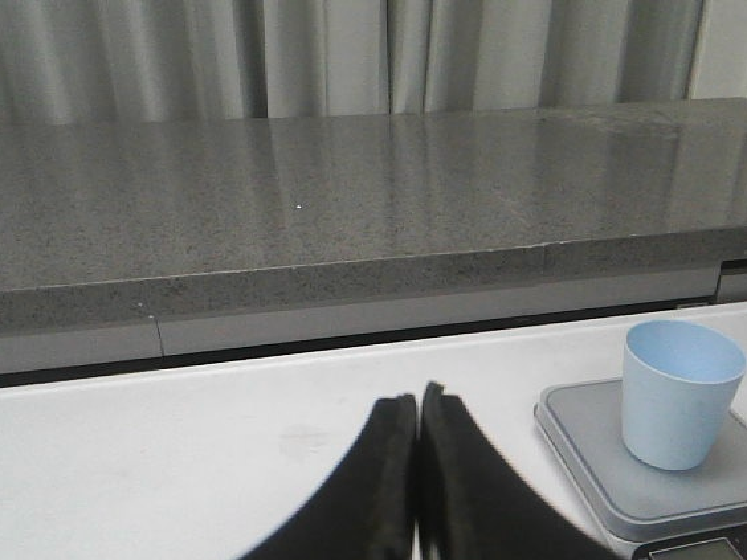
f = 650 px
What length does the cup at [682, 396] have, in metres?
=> I make the cup at [682, 396] about 0.100 m.
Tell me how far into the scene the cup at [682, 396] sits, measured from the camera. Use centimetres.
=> 40.5 cm from the camera.
